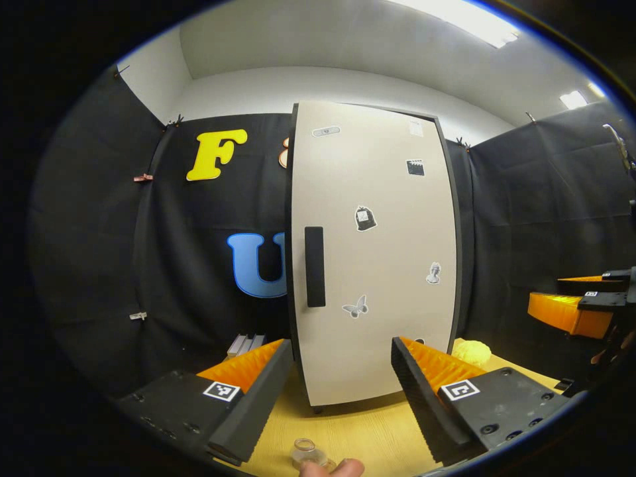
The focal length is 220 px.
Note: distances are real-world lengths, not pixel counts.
Q: how far apart the spot at pixel (201, 350) and the spot at pixel (191, 246)
Answer in a sentence.
A: It's about 56.1 centimeters.
Q: How far does the camera sit from the spot at pixel (205, 348)? Answer in a sentence.
A: It's 76.9 centimeters away.
Q: Quick check: how far is the spot at pixel (183, 202) from the spot at pixel (205, 348)? Tell me briefly.
A: Somewhere around 77.1 centimeters.
